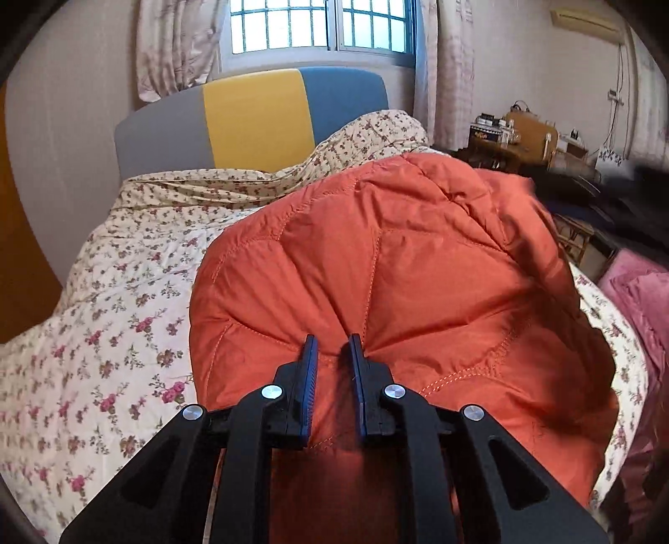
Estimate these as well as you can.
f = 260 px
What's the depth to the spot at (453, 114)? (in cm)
The spot at (453, 114) sits about 104.3 cm away.
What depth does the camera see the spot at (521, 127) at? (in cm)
That's 126.9 cm.
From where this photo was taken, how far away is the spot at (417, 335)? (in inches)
I'd say 4.3 in.
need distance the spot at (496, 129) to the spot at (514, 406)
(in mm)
It comes to 1856 mm.
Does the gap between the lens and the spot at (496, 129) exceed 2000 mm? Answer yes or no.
no
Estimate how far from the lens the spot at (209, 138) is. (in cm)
About 73.9 cm from the camera.
